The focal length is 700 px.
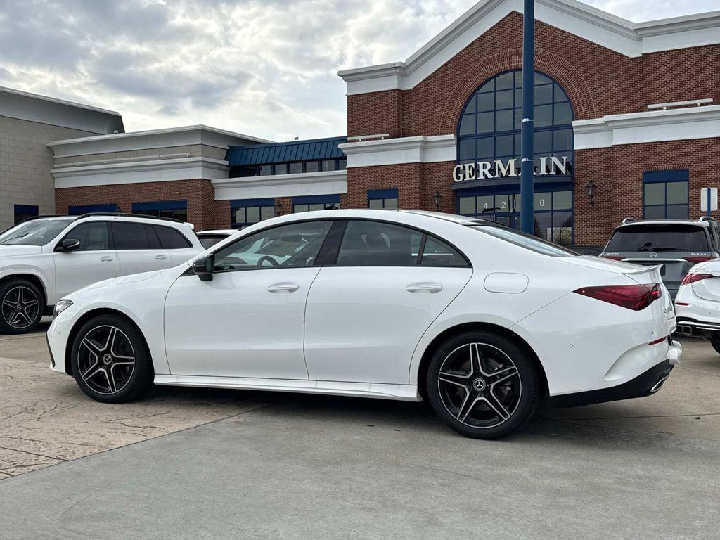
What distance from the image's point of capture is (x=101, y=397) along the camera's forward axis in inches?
224

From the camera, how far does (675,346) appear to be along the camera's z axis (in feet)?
15.8

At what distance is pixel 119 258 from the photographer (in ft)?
35.8

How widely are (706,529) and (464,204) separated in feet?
89.0

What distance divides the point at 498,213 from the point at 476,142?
3261mm

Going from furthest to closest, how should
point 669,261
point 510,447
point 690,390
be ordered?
1. point 669,261
2. point 690,390
3. point 510,447

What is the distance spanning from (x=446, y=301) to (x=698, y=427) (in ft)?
7.10

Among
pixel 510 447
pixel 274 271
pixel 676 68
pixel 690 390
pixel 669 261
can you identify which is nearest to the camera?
pixel 510 447

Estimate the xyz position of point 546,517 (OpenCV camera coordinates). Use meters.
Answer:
(0.89, 1.18, 3.32)

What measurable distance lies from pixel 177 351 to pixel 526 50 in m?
9.31

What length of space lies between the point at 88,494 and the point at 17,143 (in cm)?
4041

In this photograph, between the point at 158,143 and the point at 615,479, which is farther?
the point at 158,143

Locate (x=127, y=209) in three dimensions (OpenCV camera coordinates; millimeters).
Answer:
(-12794, -3348, 38375)

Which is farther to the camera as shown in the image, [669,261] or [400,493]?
[669,261]

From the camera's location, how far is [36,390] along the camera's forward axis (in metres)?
6.21

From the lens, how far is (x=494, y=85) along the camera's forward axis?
95.7ft

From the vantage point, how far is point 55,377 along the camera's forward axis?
22.4ft

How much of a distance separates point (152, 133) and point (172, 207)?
425 cm

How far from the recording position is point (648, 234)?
33.8ft

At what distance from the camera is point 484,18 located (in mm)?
29156

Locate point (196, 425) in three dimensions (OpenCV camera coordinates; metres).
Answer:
(-1.17, 1.11, 5.01)

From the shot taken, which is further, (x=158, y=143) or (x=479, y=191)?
(x=158, y=143)

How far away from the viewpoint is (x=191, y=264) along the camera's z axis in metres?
5.57
